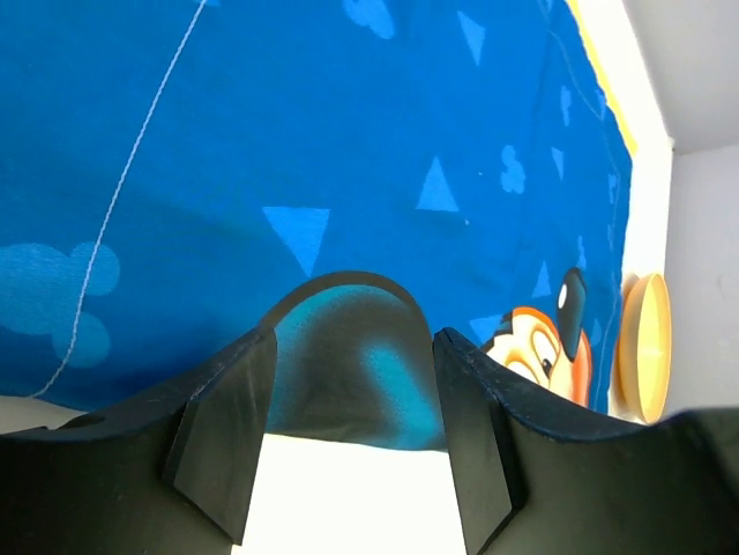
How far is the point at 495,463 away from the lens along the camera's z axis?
84 millimetres

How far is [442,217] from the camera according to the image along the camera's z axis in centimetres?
26.1

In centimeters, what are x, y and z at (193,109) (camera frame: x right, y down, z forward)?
(-6.0, -5.8, 14.9)

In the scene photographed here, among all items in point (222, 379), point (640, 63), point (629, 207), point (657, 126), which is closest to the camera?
point (222, 379)

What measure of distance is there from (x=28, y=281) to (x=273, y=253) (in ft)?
0.259

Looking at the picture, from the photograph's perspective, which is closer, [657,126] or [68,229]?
[68,229]

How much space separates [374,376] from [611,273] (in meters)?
0.403

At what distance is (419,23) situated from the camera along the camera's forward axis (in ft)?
0.803

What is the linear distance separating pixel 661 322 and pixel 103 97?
0.724 m

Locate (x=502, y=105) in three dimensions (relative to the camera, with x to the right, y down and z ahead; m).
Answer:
(0.092, -0.126, 0.318)

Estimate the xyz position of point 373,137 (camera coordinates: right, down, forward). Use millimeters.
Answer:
(0, -71, 217)

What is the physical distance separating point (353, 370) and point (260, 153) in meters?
0.100

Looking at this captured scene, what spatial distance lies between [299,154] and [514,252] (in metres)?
0.199

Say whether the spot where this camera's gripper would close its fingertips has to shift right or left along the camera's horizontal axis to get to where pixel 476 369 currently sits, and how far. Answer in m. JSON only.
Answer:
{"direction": "right", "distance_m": 0.030}

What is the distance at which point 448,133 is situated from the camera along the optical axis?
0.868ft

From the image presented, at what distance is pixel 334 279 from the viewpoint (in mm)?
199

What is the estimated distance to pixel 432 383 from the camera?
24.5 cm

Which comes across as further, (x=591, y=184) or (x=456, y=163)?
(x=591, y=184)

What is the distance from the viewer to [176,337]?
14.0 cm

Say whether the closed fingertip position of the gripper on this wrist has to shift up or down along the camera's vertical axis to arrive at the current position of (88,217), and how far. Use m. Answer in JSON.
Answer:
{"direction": "up", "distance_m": 0.035}

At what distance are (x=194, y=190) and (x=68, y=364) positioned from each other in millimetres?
65

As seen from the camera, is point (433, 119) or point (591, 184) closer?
point (433, 119)

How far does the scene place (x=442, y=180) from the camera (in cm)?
26.0

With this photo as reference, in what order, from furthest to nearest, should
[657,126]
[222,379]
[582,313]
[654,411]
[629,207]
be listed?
[657,126] → [629,207] → [582,313] → [222,379] → [654,411]

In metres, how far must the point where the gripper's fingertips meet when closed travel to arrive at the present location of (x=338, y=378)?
0.054

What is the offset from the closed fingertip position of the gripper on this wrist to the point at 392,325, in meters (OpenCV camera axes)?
(0.015, 0.004, 0.076)

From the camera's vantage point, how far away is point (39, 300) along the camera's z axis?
0.370 feet
